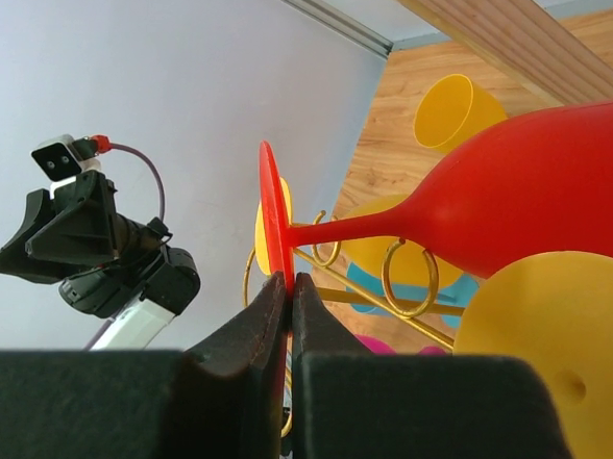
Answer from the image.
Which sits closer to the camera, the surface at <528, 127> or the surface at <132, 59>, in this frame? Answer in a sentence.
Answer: When the surface at <528, 127> and the surface at <132, 59> are compared by distance to the camera, the closer is the surface at <528, 127>.
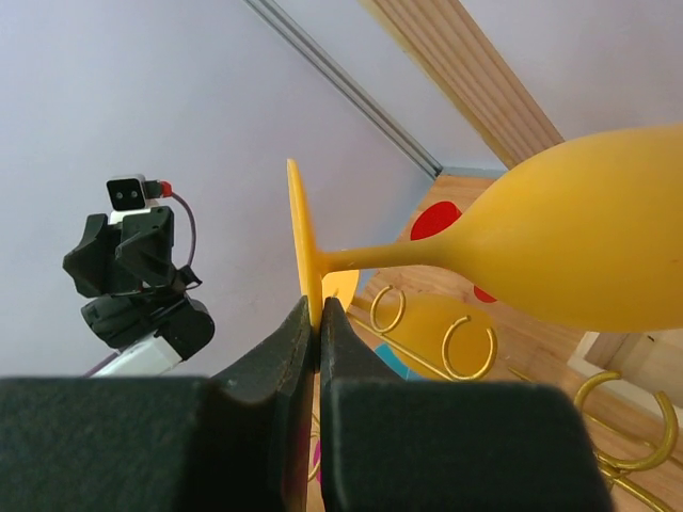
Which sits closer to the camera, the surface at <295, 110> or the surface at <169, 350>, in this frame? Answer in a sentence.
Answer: When the surface at <295, 110> and the surface at <169, 350> are compared by distance to the camera, the closer is the surface at <169, 350>.
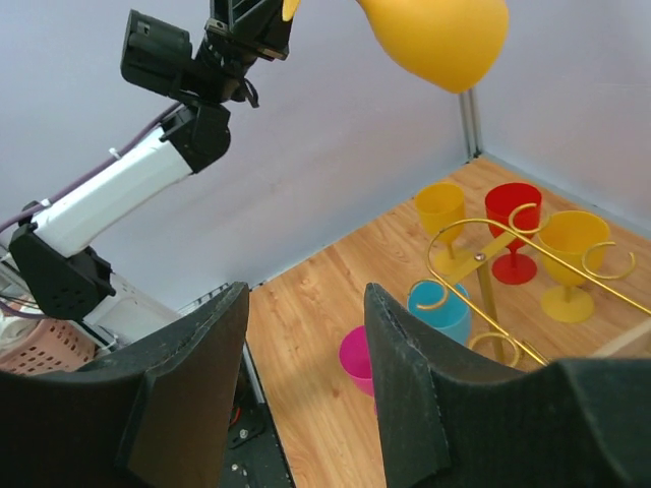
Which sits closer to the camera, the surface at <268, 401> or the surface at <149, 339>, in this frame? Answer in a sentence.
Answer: When the surface at <268, 401> and the surface at <149, 339> are compared by distance to the camera, the closer is the surface at <149, 339>.
